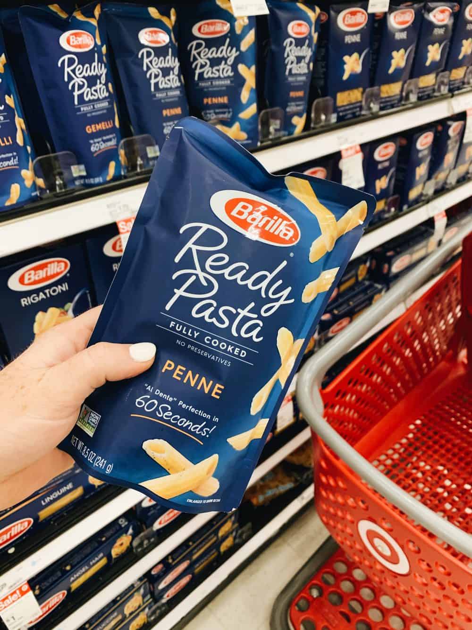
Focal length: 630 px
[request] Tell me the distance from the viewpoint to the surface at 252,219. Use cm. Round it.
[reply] 60 cm
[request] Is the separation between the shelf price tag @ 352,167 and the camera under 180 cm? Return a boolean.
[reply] true
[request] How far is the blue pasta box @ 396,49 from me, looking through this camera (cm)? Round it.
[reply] 113 cm
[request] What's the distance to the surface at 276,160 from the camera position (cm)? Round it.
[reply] 93 cm
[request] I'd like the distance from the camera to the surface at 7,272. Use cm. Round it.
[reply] 74 cm
